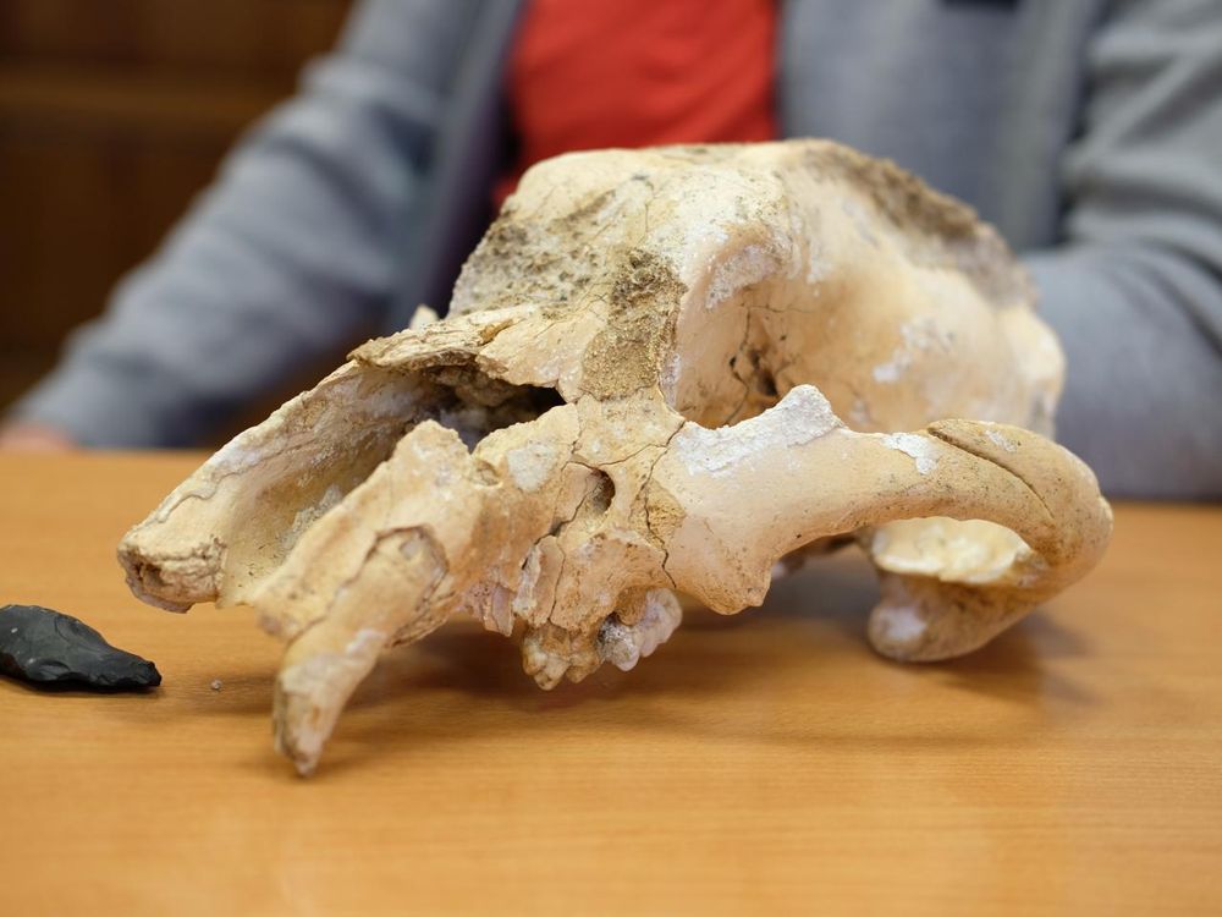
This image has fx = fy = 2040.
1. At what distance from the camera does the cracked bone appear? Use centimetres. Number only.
64
